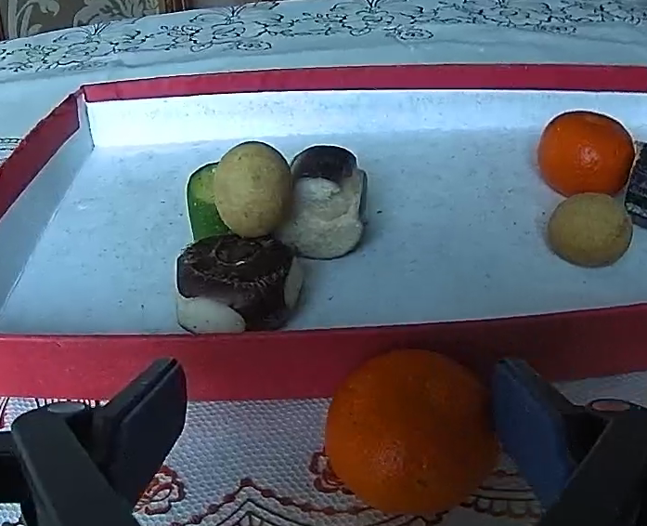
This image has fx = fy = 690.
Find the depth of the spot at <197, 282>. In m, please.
0.215 metres
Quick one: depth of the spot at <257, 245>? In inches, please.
9.1 inches
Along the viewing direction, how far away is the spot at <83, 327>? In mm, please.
234 millimetres
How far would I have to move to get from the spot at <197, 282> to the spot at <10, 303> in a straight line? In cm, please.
8.5 centimetres
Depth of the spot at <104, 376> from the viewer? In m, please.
0.194 metres
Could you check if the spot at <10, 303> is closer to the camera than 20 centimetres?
Nope
